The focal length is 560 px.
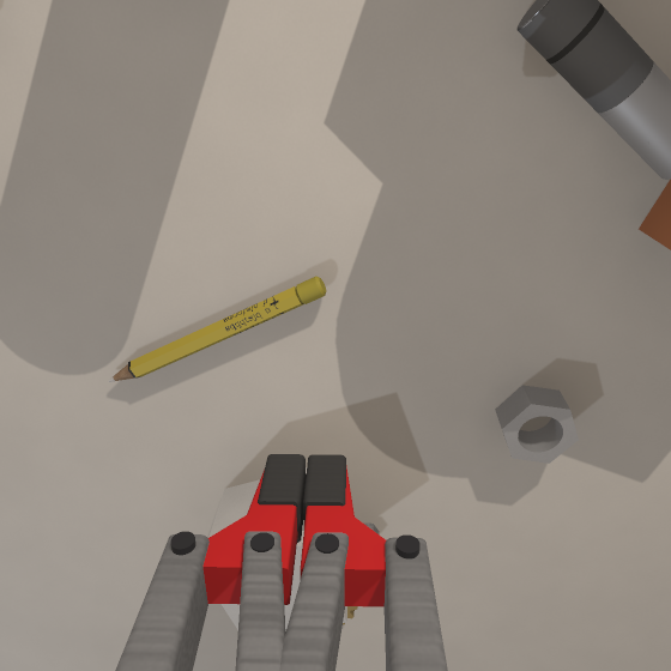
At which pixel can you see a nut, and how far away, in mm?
[542,437], 224 mm

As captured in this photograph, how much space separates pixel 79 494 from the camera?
0.257 metres

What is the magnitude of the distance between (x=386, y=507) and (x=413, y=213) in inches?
5.23

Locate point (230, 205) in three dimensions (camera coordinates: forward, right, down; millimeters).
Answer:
(194, -36, -45)

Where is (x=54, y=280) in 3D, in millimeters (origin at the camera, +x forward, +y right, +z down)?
(210, -105, -20)

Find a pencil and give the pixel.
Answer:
(224,328)

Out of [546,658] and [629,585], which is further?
[546,658]

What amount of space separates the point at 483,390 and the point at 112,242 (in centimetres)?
15.1

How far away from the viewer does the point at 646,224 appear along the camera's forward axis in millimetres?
185

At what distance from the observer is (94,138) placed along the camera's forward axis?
18.6cm

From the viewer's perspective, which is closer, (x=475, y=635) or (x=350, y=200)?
(x=350, y=200)

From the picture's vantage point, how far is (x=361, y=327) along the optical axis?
0.696ft

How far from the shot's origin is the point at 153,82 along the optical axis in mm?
177

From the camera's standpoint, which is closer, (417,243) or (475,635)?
(417,243)

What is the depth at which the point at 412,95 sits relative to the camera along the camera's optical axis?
0.175m

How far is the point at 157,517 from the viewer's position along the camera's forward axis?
0.261 meters

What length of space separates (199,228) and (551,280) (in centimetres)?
12.6

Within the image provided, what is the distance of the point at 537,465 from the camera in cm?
23.7

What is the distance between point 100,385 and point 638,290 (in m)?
0.209

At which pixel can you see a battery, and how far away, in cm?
[606,72], 15.4 cm
